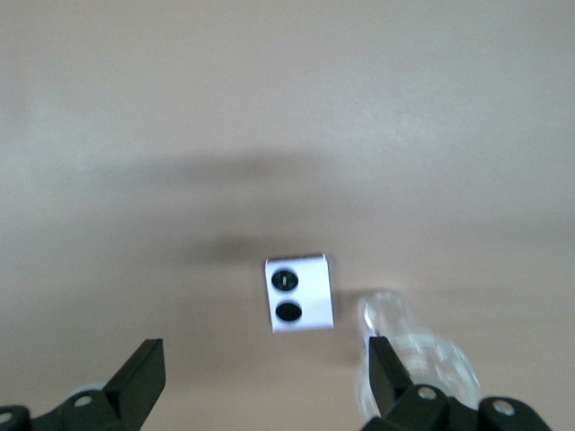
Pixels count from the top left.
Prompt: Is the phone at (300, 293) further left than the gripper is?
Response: nope

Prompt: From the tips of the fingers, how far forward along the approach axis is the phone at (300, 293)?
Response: 23.6 centimeters

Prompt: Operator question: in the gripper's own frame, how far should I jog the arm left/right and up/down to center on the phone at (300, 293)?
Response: right: 2.6 centimeters, then down: 5.7 centimeters

